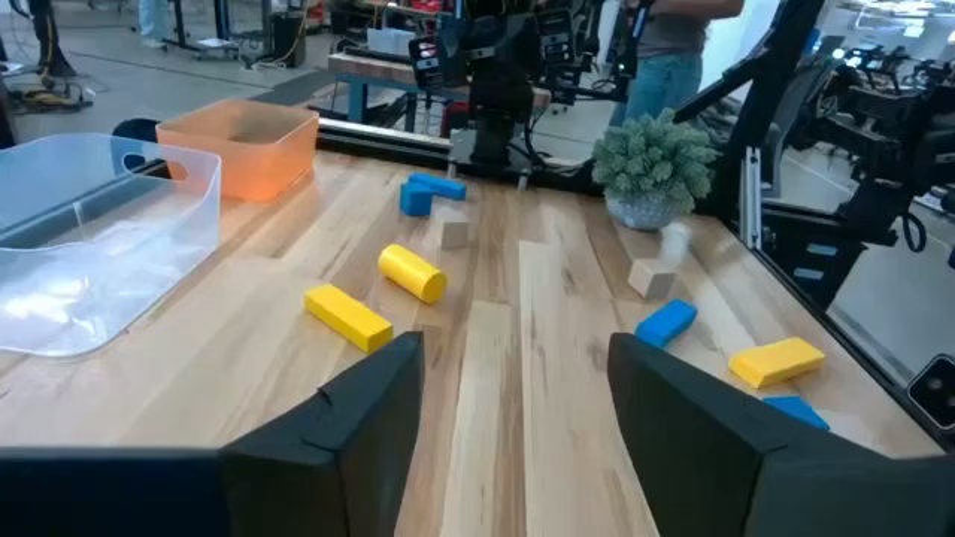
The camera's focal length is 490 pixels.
[request] How far past the fingertips, in the pointing direction, is the tan block near (651, 278)? Give it in metres. Answer in a sentence.
[reply] The forward offset of the tan block near (651, 278) from the gripper's fingertips along the gripper's pointing direction is 0.352 m.
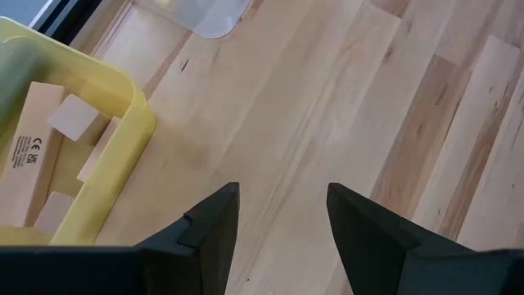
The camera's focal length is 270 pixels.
[request] How far past the fingertips, in the pointing direction, is the yellow tub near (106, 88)? Give it in metres. Answer in a sentence.
[reply] The forward offset of the yellow tub from the gripper's fingertips along the gripper's pointing direction is 0.147 m.
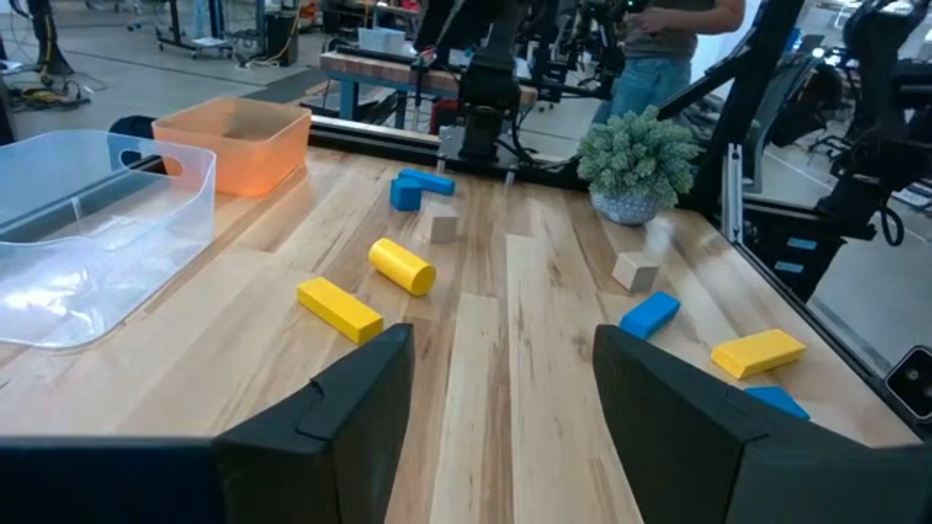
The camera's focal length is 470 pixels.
[request] How far past the fingertips, in the pointing direction, is the yellow block near (328, 300)? Give it in metres. Answer in a sentence.
[reply] The forward offset of the yellow block near (328, 300) from the gripper's fingertips along the gripper's pointing direction is 0.238 m.
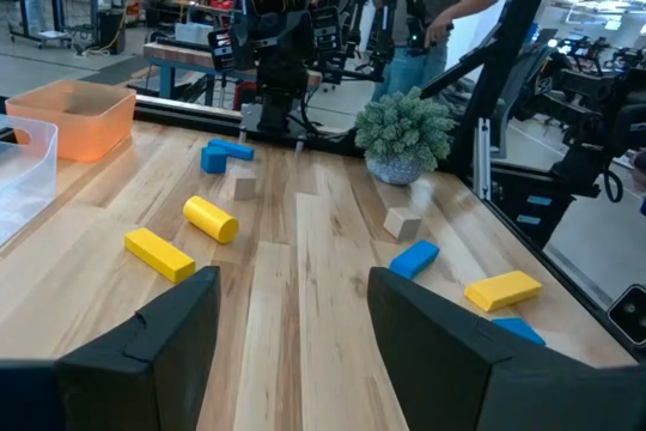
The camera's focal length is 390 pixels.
[request] How far past the fingertips, in the pointing direction, is the tan block near (402, 223)? Give it in metres. Answer in a sentence.
[reply] The forward offset of the tan block near (402, 223) from the gripper's fingertips along the gripper's pointing direction is 0.351 m.
